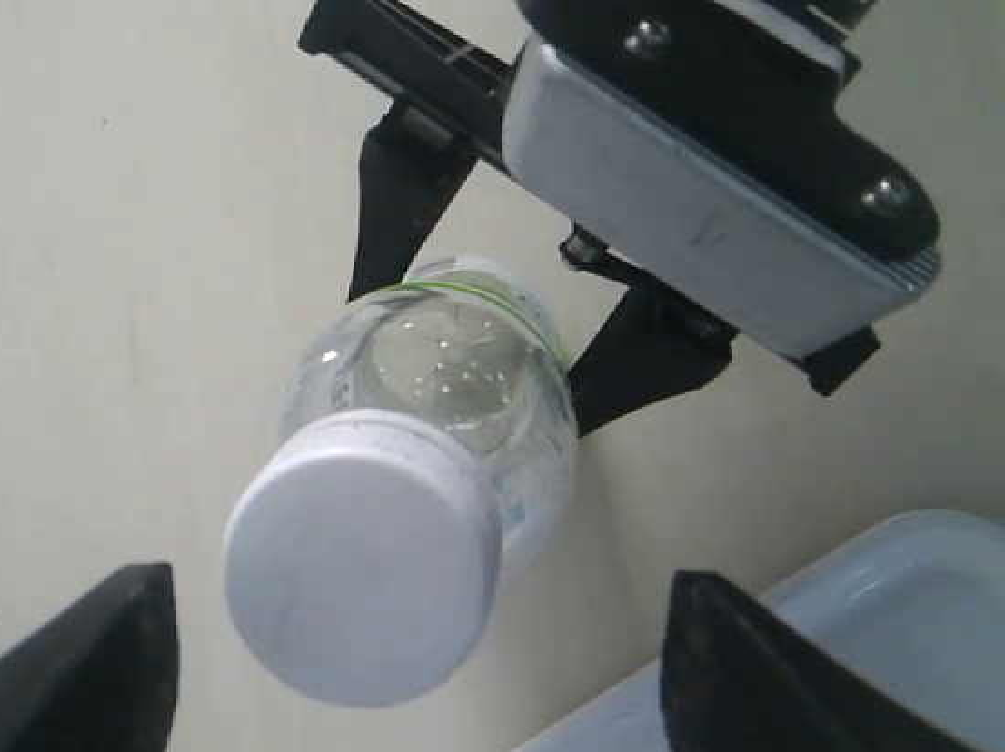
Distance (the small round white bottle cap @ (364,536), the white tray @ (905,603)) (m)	0.240
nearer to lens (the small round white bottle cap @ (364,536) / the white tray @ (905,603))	small round white bottle cap
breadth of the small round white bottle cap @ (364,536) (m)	0.037
